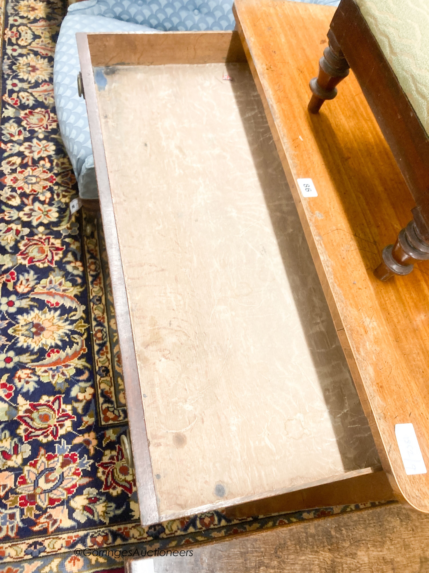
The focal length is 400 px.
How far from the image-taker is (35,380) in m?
1.07

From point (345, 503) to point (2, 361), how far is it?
908 mm

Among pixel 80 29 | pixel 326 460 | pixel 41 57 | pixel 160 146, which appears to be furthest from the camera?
pixel 41 57

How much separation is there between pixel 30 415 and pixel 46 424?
0.05m

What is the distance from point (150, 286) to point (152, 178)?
24cm

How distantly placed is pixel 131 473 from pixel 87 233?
27.9 inches

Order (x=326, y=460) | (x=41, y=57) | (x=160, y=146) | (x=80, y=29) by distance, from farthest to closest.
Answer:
(x=41, y=57)
(x=80, y=29)
(x=160, y=146)
(x=326, y=460)

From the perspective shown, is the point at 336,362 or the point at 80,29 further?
the point at 80,29

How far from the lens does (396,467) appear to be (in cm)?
53

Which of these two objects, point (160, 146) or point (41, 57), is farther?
point (41, 57)

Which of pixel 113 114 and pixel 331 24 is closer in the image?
pixel 331 24

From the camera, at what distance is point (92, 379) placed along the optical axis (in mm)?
1086

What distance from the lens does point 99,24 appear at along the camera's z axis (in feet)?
3.96

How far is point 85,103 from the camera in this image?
36.6 inches

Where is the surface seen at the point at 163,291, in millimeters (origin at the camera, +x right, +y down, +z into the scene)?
(-94, 9, 735)

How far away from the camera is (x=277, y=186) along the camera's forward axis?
88 centimetres

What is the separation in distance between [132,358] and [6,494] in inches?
24.4

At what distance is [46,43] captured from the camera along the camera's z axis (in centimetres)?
162

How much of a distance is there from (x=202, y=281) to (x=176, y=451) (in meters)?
0.30

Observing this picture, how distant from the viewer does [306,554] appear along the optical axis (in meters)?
0.70

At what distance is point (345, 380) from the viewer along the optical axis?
726mm

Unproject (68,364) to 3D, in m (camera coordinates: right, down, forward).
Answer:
(-0.40, 0.21, 1.09)

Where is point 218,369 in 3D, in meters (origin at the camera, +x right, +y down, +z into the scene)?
(0.01, 0.14, 0.69)
